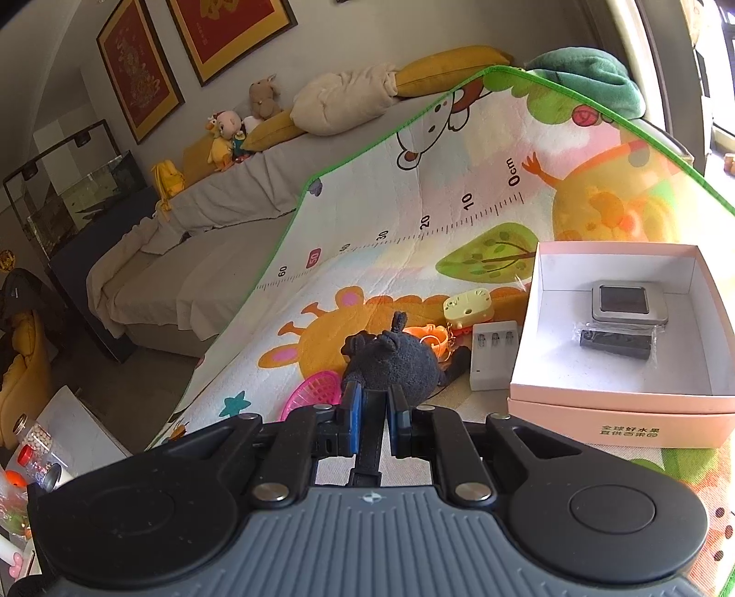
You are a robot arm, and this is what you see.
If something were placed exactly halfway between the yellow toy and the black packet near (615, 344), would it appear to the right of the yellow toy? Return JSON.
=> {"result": "yes"}
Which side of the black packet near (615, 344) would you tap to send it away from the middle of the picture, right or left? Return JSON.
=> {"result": "left"}
